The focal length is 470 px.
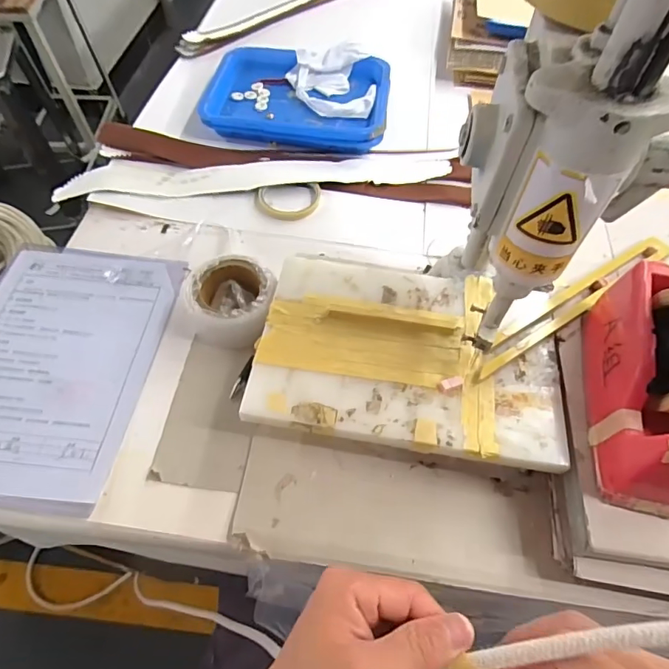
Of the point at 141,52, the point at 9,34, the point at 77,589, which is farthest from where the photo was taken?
the point at 141,52

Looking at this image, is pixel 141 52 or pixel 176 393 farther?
pixel 141 52

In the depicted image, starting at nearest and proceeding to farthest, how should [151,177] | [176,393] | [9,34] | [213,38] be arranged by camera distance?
[176,393]
[151,177]
[213,38]
[9,34]

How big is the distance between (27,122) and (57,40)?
1.621 feet

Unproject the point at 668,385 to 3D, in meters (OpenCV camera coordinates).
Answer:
(0.271, 0.042, 0.385)

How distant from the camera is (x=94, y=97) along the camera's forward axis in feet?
5.324

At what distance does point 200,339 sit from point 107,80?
1606 millimetres

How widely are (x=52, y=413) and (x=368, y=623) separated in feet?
1.277

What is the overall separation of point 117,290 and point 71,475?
22.5 centimetres

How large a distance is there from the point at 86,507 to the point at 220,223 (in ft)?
1.225

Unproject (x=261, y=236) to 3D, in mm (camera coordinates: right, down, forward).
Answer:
(-99, -132, 638)

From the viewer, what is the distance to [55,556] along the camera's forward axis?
1.033m

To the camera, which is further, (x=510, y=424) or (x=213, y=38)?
(x=213, y=38)

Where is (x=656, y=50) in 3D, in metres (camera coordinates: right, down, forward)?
(0.154, -0.136, 0.227)

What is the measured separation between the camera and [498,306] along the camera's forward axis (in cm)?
41.2

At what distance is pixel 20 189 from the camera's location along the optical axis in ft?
5.145

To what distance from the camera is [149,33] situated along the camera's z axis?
1.998 m

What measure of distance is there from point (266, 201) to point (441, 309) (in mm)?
304

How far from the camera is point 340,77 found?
31.01 inches

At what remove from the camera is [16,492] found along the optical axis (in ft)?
1.451

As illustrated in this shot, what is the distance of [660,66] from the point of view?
0.233 metres

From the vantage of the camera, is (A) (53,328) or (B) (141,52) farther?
(B) (141,52)

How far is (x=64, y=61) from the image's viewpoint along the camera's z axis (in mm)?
1607
